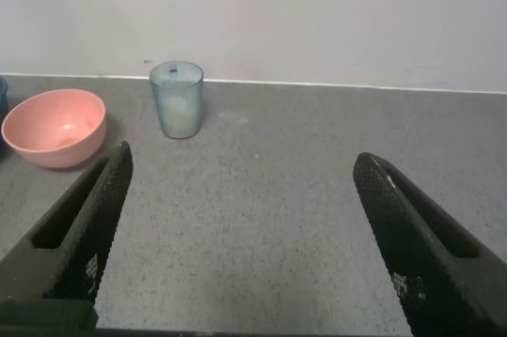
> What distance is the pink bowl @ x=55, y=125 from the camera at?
Around 20.3 inches.
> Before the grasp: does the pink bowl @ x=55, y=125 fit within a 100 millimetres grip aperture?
Nope
